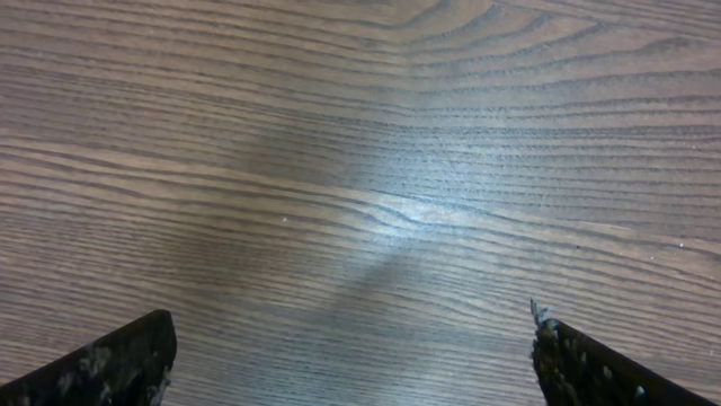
### how far is it pixel [463, 24] to pixel [576, 34]
Measure in mm.
68 millimetres

### how far is it pixel [441, 82] to pixel [335, 271]
Measure in mm.
125 millimetres

### how far is it pixel [552, 258] to pixel [193, 323]
Measure in mm.
209 millimetres

### what depth is pixel [585, 270] at
Measure in mm.
212 millimetres

### Looking at this photo, what's the depth of pixel [463, 24], in mm?
214 millimetres

### please estimate depth for pixel [552, 258]
Measure in mm.
211 millimetres

### What distance separates pixel [576, 34] from the camera, in mm?
216 millimetres

